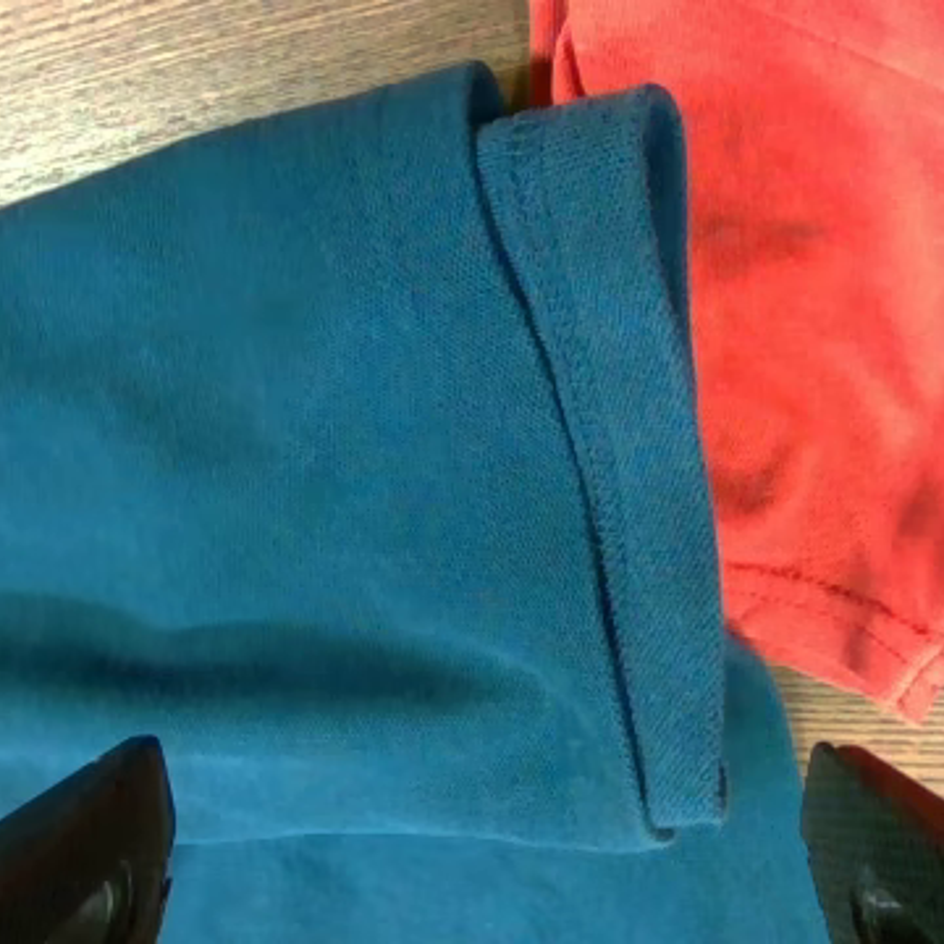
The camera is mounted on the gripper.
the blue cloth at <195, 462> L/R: left
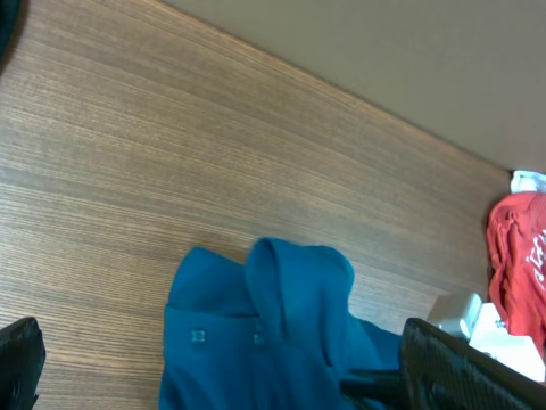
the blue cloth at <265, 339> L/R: right
